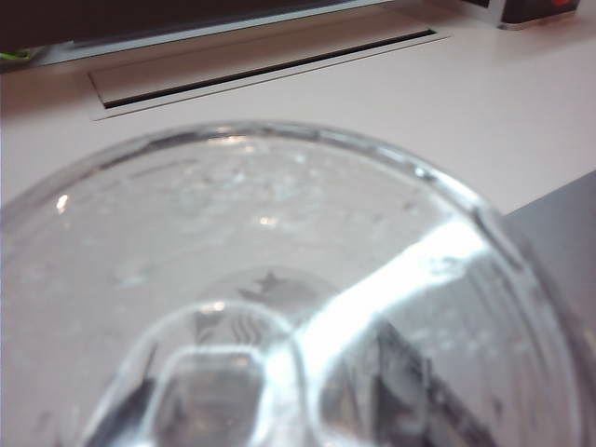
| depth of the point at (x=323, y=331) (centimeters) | 21 |
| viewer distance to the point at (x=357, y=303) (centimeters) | 22 |
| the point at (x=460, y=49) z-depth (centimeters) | 46 |
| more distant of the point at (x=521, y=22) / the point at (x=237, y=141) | point at (x=521, y=22) |
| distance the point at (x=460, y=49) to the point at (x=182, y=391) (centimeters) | 43 |
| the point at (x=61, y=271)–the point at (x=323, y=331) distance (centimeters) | 15 |
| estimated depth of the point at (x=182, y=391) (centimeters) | 19 |
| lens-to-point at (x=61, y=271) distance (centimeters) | 24 |
